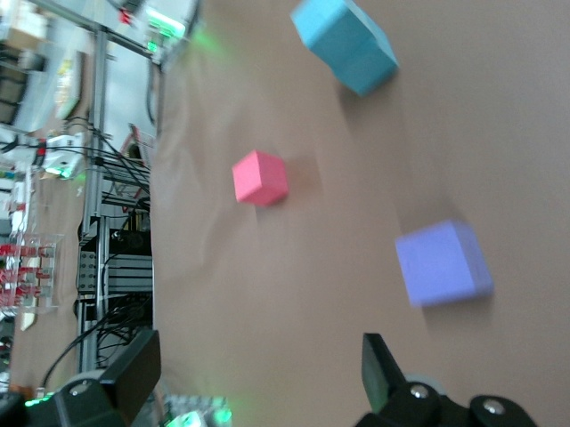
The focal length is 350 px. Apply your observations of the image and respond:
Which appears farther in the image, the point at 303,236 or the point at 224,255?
the point at 224,255

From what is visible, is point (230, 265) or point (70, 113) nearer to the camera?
point (230, 265)

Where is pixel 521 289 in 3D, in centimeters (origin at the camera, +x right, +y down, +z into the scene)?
(21.2, 6.8, 31.0)

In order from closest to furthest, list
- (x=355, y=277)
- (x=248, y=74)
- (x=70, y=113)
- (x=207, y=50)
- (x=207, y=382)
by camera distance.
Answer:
(x=355, y=277) → (x=207, y=382) → (x=248, y=74) → (x=207, y=50) → (x=70, y=113)

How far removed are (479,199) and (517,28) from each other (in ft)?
0.580

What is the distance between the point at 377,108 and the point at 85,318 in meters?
1.182

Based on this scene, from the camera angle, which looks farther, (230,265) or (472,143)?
(230,265)

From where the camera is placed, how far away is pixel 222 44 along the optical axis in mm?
758

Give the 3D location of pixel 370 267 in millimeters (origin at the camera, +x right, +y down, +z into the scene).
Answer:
(101, 64, 419)

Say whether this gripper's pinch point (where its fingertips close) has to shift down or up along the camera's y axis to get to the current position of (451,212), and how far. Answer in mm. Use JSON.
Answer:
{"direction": "up", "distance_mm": 63}

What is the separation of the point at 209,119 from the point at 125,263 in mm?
749

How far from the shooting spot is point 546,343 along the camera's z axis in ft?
0.958

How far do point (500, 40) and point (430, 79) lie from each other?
7.4cm

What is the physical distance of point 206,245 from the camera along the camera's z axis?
0.677 metres

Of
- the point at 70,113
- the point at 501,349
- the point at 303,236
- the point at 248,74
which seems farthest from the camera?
the point at 70,113

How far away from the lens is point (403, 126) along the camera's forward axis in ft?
1.367

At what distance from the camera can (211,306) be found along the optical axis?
25.01 inches

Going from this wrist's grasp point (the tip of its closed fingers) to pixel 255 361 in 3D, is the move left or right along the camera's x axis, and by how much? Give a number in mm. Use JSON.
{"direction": "left", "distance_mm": 39}

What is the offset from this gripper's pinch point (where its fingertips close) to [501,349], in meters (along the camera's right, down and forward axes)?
(0.208, 0.064, 0.149)

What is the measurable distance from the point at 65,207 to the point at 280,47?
1.279m

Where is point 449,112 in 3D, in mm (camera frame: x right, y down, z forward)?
(180, -114, 380)

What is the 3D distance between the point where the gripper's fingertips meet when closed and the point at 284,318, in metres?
0.353

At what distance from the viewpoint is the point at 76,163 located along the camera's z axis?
1423 millimetres

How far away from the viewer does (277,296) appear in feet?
1.707

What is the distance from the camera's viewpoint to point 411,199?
39.5 centimetres

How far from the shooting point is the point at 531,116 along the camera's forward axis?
0.324 metres

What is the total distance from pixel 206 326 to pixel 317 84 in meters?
0.466
